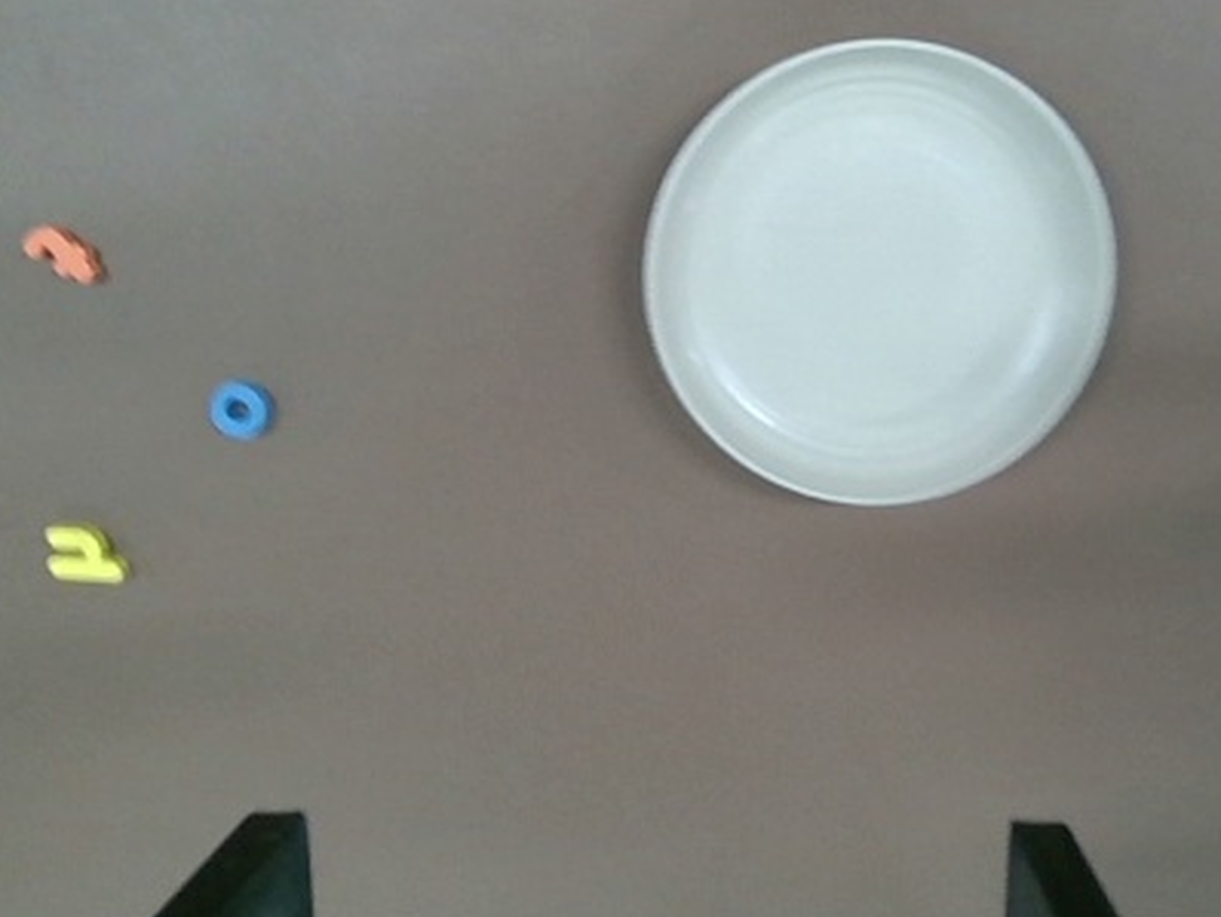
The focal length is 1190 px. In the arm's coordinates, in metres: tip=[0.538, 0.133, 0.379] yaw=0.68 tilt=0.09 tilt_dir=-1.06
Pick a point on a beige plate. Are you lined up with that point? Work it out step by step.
Beige plate: pixel (882, 274)
Where the gripper would land: (727, 377)
Error right in the image: about 0.069 m
Error up in the image: about 0.044 m
Image right, in the arm's axes = (cos(yaw), sin(yaw)) = (cos(0.68), sin(0.68)) = (0.778, 0.629)
Image up, in the arm's axes = (-sin(yaw), cos(yaw)) = (-0.629, 0.778)
Move = error right * image right + error up * image up = 0.069 * (0.778, 0.629) + 0.044 * (-0.629, 0.778) = (0.026, 0.078) m
Goal = tip + move = (0.538, 0.133) + (0.026, 0.078) = (0.564, 0.211) m
Length of the move = sqrt(0.026^2 + 0.078^2) = 0.082 m
Lined up (within 0.02 m)? 0.082 >= 0.02, so no
